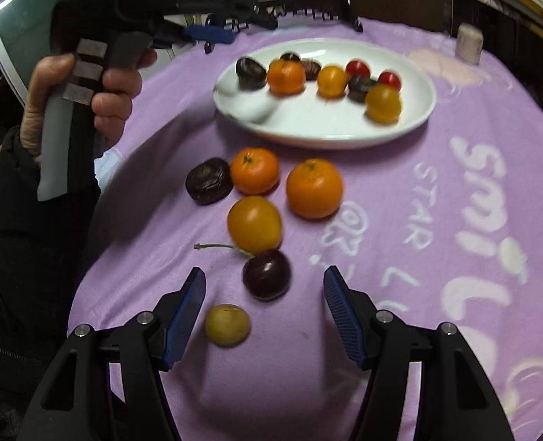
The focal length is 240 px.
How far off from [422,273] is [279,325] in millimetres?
99

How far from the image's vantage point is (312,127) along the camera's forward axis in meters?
0.21

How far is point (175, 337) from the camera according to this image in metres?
0.07

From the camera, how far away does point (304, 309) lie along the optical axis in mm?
134

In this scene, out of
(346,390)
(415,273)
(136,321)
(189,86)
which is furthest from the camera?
(189,86)

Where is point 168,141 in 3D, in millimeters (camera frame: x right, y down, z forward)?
(-121, -92, 246)

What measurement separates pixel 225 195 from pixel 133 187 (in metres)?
0.11

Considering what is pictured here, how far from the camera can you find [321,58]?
11.07 inches

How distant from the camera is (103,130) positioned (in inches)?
4.28

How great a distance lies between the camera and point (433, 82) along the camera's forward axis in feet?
0.79

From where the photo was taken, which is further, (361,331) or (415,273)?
(415,273)

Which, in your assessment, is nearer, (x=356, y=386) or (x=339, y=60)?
(x=356, y=386)

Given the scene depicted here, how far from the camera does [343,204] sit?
16.8cm

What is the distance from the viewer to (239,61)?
0.24m

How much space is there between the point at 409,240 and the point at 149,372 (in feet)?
0.54

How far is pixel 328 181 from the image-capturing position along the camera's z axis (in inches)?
5.70

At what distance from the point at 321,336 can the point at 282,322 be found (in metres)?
0.03

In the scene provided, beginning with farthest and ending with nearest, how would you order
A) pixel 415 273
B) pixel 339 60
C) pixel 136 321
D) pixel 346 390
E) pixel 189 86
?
1. pixel 189 86
2. pixel 339 60
3. pixel 415 273
4. pixel 346 390
5. pixel 136 321

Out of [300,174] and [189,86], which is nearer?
[300,174]

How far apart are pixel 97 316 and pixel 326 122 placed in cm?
27.3

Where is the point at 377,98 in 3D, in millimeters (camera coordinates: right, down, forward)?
(97, -110, 177)

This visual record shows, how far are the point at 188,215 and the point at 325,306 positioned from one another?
12.7 cm

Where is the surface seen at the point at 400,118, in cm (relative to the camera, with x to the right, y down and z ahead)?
(13.1, -10.1, 19.4)
